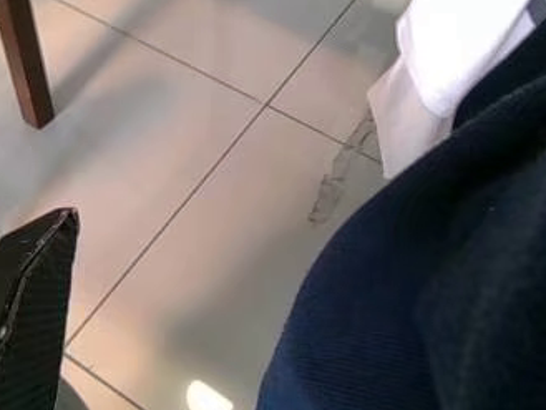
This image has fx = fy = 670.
From the camera's point of view, is the spot at (15, 337) or the spot at (78, 82) farther away? the spot at (78, 82)
Tell me the distance from the camera to the spot at (332, 165). In m, please. 1.111 m
Could you estimate how far the spot at (208, 188) is from the camera? In m, please. 1.049 m
Find the distance between the spot at (183, 213) and the camera. In m, please. 1.014 m
